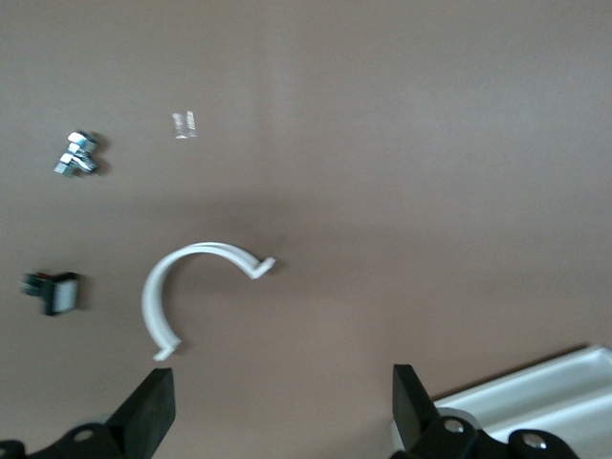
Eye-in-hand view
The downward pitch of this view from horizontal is 78 deg.
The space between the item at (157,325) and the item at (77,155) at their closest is 5.2 inches.
